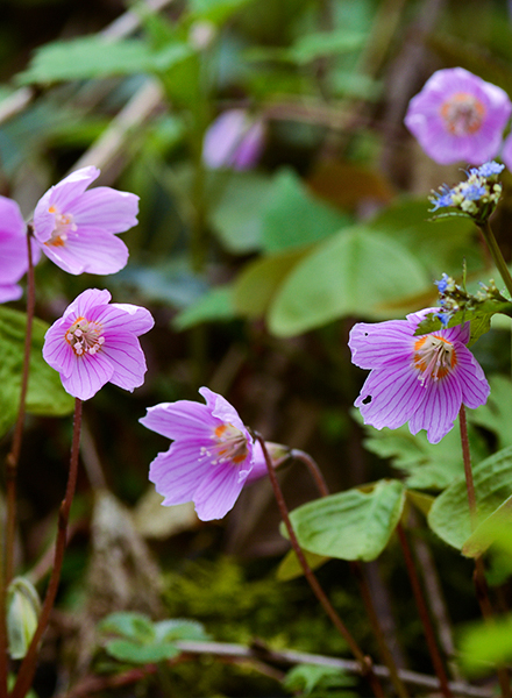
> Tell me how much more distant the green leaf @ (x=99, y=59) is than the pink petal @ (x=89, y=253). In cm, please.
The green leaf @ (x=99, y=59) sits 12.0 centimetres further back.
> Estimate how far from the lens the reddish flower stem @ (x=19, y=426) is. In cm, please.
The depth is 22.8 centimetres.
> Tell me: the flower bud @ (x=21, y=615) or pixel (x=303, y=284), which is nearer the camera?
It's the flower bud @ (x=21, y=615).
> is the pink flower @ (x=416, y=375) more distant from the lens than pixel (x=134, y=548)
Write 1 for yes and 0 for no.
0
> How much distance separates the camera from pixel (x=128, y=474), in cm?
Roughly 39.8 centimetres.
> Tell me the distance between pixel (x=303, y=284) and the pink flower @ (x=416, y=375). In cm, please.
Estimated: 13.0 centimetres.
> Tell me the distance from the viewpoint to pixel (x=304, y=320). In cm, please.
Its depth is about 33.0 centimetres.
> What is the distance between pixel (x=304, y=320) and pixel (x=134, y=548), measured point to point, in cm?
Best guess: 9.0 centimetres.
